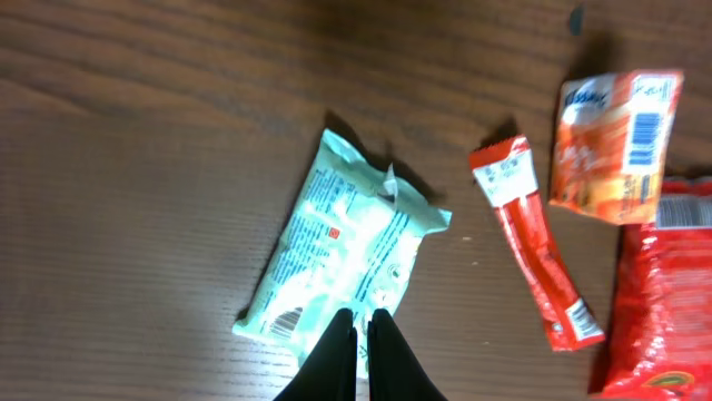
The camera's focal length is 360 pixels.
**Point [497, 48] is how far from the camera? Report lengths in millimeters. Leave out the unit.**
206

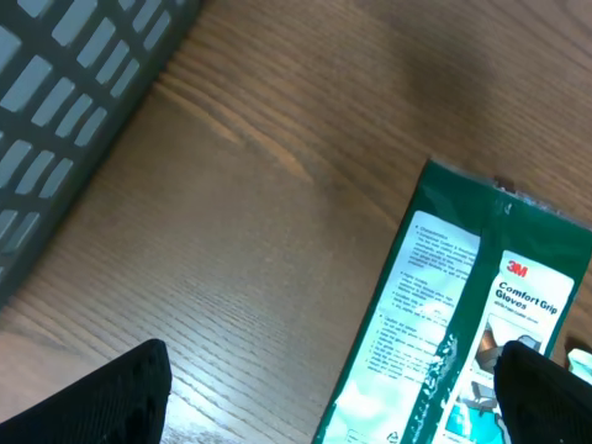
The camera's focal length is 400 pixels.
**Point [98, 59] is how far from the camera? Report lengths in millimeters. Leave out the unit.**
214

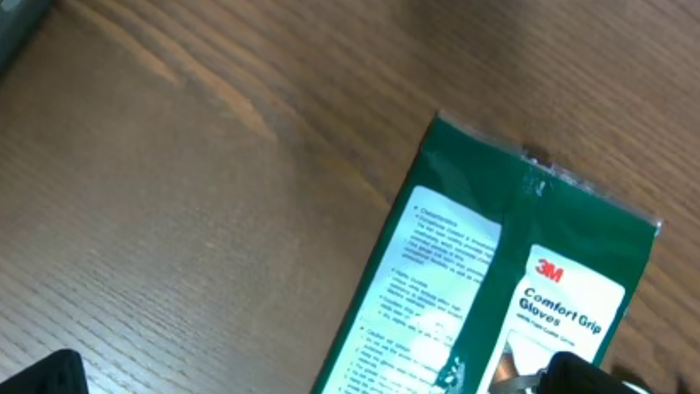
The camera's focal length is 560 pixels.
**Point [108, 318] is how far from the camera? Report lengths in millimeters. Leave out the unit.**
272

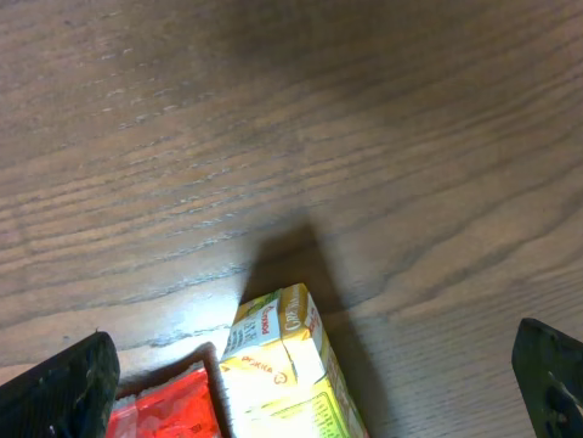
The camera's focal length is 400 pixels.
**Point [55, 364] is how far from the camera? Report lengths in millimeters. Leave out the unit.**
78

